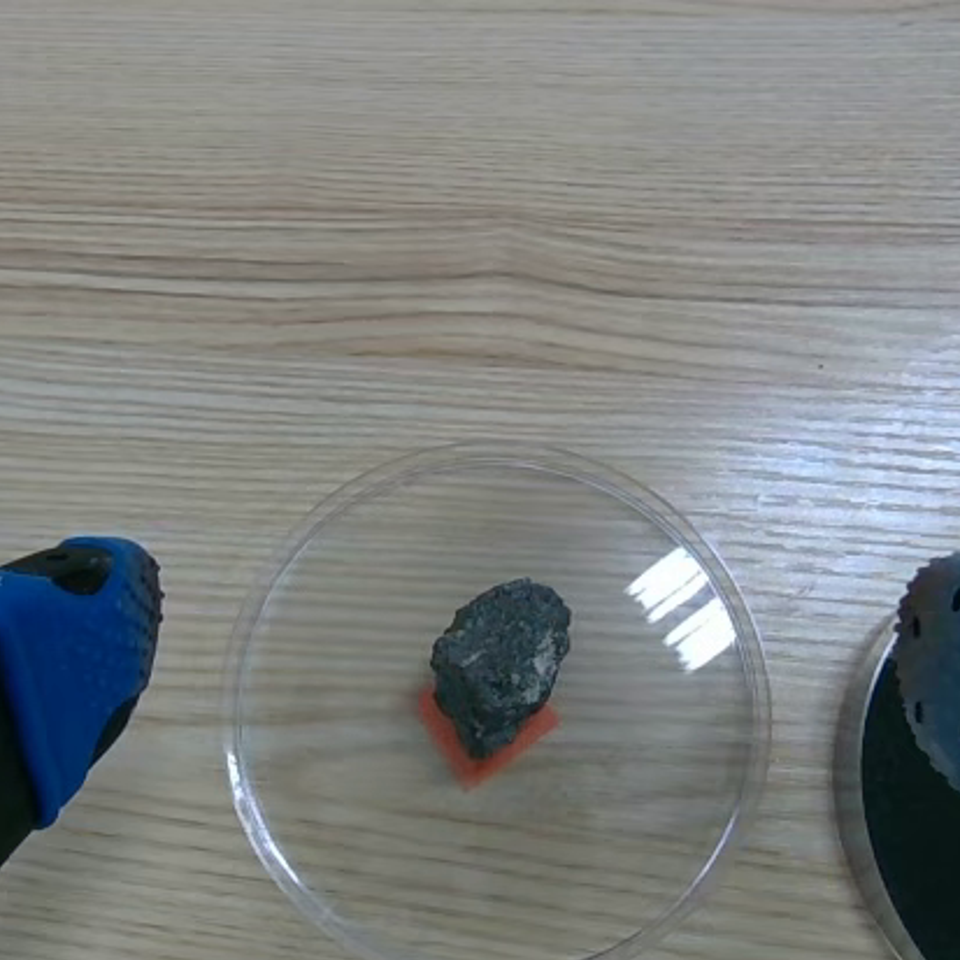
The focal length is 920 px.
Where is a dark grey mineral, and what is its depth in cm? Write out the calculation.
Location: (500, 665)
Endpoints: (447, 716), (560, 592)
Apparent size = √((560 − 447)² + (716 − 592)²) = 168 px
Real size ≈ 2.8 cm
Depth = focal length × real size / apparent size = 920 × 2.8 / 168 = 15.3 cm
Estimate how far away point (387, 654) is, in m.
0.17
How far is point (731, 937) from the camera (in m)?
0.15
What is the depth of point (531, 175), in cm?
19.2
